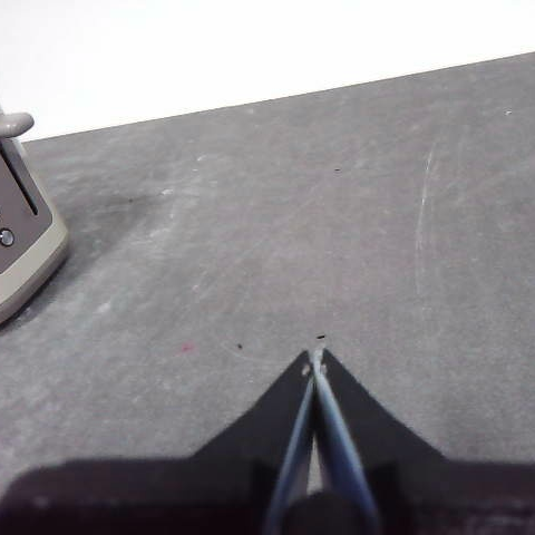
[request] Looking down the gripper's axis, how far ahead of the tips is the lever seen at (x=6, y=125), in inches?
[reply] 10.2 in
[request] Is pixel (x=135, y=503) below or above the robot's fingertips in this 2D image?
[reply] below
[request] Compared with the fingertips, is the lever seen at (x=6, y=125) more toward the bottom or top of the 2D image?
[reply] top
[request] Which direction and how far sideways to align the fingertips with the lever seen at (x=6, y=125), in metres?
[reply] 0.215 m left
